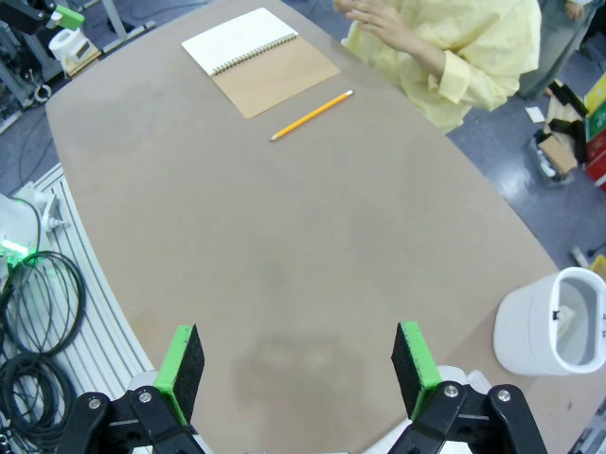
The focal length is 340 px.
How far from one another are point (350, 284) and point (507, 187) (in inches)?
59.14

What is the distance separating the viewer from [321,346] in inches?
17.18

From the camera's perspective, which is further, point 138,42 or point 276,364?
point 138,42

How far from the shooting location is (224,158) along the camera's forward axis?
1.740 ft

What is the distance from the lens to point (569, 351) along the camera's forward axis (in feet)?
1.25

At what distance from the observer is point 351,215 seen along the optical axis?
501mm

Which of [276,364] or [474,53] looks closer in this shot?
[276,364]

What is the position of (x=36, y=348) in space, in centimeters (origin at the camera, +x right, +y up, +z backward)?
(-55.9, -23.6, -53.5)

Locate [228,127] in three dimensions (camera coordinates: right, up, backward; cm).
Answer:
(-12.7, 18.2, -55.1)

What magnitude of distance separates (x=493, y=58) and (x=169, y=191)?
623mm

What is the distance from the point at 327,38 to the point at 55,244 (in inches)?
28.85

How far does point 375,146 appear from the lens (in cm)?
54.4

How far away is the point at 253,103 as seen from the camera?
1.867ft

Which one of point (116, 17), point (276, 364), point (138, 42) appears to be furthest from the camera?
point (116, 17)

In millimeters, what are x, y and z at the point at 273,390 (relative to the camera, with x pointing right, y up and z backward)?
(-40, -200, -415)

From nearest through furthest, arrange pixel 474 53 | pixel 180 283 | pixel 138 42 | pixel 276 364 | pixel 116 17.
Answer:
pixel 276 364 → pixel 180 283 → pixel 474 53 → pixel 138 42 → pixel 116 17

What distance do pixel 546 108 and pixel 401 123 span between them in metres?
2.01

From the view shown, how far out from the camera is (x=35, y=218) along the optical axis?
0.61 meters

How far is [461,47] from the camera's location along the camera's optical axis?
551 mm

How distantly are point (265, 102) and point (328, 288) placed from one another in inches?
13.30

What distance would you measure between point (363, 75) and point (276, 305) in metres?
0.45

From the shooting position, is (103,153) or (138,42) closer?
(103,153)

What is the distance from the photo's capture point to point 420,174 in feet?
1.73
